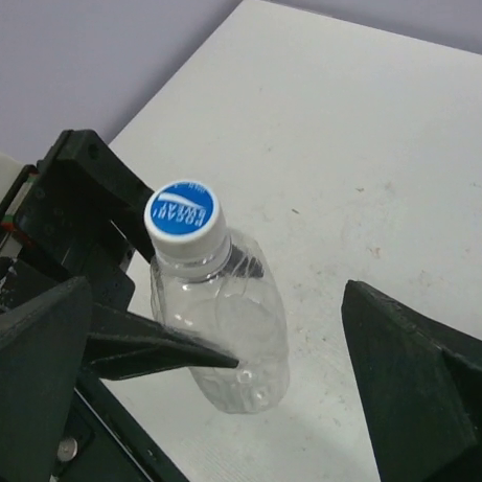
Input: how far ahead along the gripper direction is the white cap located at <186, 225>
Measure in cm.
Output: 3
